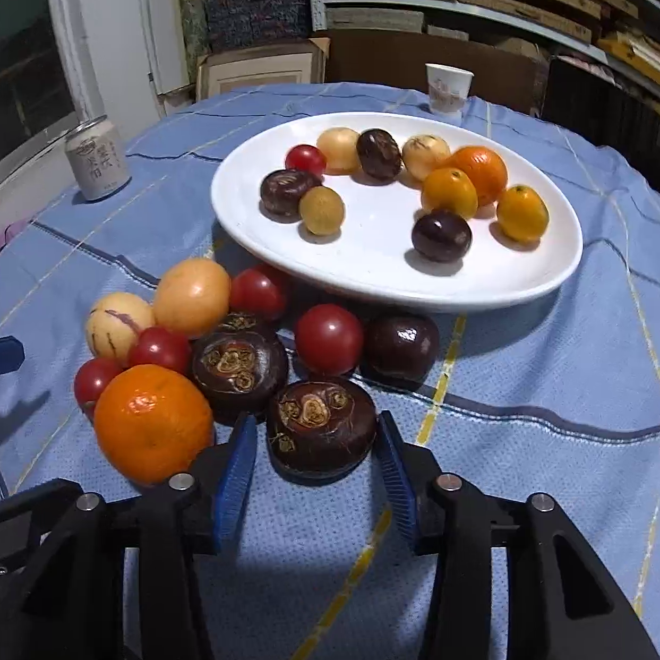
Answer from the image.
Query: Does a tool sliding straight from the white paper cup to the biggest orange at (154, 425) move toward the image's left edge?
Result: yes
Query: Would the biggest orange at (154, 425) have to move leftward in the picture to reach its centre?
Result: no
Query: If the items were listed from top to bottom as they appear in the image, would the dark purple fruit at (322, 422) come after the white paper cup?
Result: yes
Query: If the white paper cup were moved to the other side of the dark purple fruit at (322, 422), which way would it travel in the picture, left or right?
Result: left
